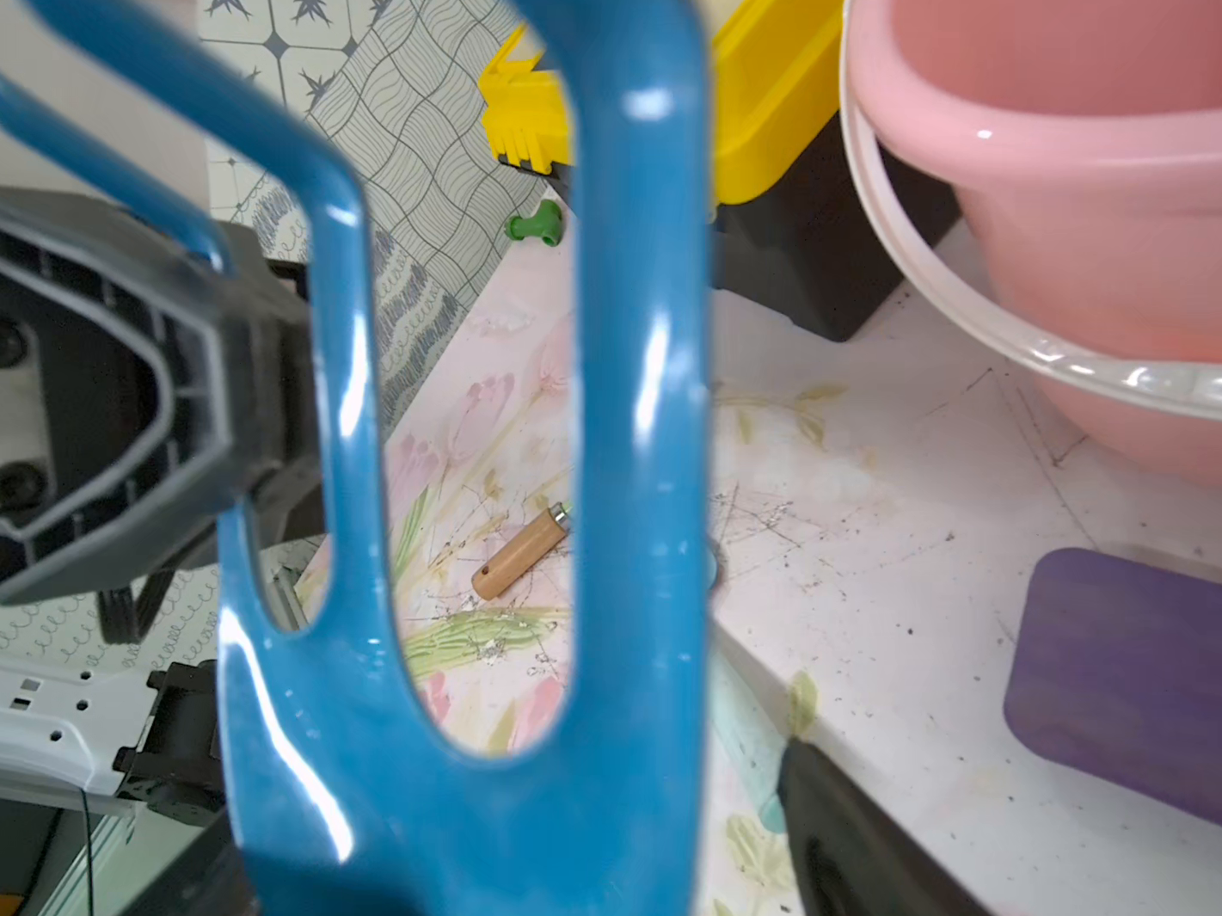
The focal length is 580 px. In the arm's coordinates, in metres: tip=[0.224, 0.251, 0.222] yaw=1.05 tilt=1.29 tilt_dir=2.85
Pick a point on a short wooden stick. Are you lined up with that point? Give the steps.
Short wooden stick: at (521, 553)
Going straight down, the gripper lands at: (542, 783)
Error right in the picture: about -0.165 m
Error up in the picture: about 0.206 m
Picture right, in the arm's axes = (cos(yaw), sin(yaw)) = (cos(1.05), sin(1.05)) = (0.498, 0.867)
Picture up, in the arm's axes = (-sin(yaw), cos(yaw)) = (-0.867, 0.498)
Move = error right * picture right + error up * picture up = -0.165 * (0.498, 0.867) + 0.206 * (-0.867, 0.498) = (-0.261, -0.040) m
Goal = tip + move = (0.224, 0.251) + (-0.261, -0.040) = (-0.037, 0.211) m
Distance to move = sqrt((-0.261)^2 + (-0.040)^2) = 0.264 m
Lined up (within 0.02 m)? 0.264 >= 0.02, so no
